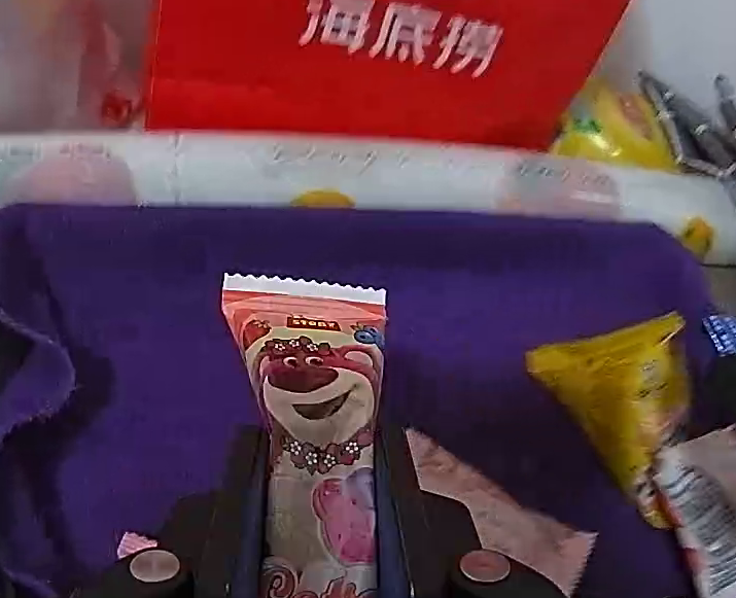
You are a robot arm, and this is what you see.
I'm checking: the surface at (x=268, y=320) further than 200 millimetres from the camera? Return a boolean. false
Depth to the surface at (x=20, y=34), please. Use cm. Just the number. 21.4
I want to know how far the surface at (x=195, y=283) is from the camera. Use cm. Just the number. 23.9
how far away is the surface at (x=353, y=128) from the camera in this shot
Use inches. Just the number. 12.1
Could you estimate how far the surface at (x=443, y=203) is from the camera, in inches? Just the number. 11.0
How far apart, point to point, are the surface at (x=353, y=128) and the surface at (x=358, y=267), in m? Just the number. 0.081
